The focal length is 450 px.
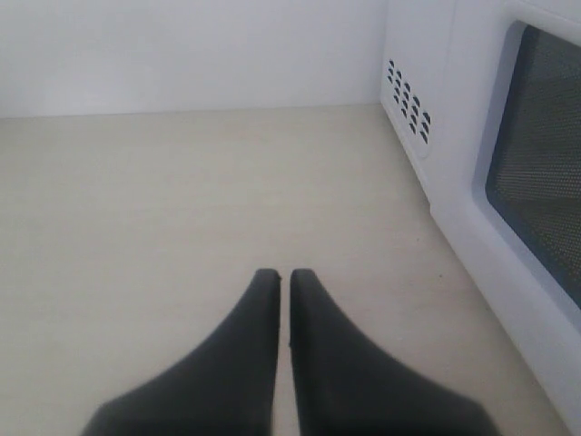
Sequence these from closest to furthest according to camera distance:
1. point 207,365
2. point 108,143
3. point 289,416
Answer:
point 207,365, point 289,416, point 108,143

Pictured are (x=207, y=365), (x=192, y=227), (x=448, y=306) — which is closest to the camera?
(x=207, y=365)

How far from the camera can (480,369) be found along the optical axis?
0.989ft

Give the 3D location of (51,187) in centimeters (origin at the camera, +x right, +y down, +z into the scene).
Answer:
(-26.5, -1.1, 50.3)

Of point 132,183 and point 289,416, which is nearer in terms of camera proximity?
point 289,416

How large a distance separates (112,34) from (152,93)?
0.297ft

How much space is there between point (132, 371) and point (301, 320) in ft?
0.86

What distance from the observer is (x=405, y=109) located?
1.644ft

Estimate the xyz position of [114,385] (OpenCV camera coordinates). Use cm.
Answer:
(-11.5, 12.4, 29.9)

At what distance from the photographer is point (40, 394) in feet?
0.97

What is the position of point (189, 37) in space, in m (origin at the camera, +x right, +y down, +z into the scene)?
(-0.133, -0.214, 0.600)

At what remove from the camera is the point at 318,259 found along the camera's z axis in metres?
0.39

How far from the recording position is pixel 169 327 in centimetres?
33.7

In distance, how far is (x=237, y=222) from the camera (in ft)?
1.45

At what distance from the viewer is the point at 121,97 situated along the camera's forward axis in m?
0.65

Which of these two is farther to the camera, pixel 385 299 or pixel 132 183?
pixel 132 183

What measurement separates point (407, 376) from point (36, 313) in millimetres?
365

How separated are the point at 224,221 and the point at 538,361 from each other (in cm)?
28.4

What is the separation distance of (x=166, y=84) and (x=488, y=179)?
46.4cm

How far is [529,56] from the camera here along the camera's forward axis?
0.28 metres

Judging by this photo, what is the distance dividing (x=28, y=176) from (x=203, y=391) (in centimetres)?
55.1

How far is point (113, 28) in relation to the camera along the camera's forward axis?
0.59 metres
